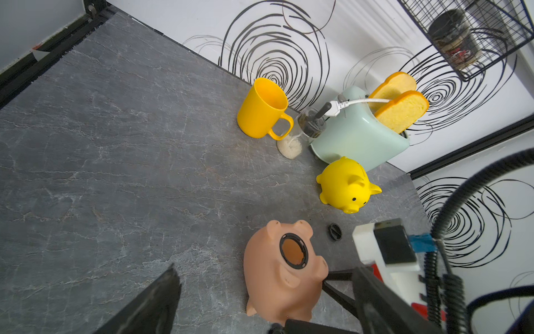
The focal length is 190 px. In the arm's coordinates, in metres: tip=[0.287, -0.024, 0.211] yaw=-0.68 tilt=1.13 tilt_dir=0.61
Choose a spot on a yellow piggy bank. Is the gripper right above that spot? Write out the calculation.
Yellow piggy bank: pixel (347, 188)
Where the gripper would land: (186, 291)
Offset right in the image ≈ 0.273 m
Offset up in the image ≈ 0.174 m
Image right, in the arm's axes = (cos(yaw), sin(yaw)) = (cos(-0.68), sin(-0.68)) = (0.778, -0.629)
Image up, in the arm's axes = (-sin(yaw), cos(yaw)) = (0.629, 0.778)
Move = offset right * image right + offset up * image up = 0.273 * (0.778, -0.629) + 0.174 * (0.629, 0.778) = (0.322, -0.036) m
New position = tip + move = (0.287, -0.024) + (0.322, -0.036) = (0.609, -0.060) m
Distance to move = sqrt(0.322^2 + (-0.036)^2) = 0.324 m
Lined up (within 0.02 m)? 0.324 >= 0.02, so no
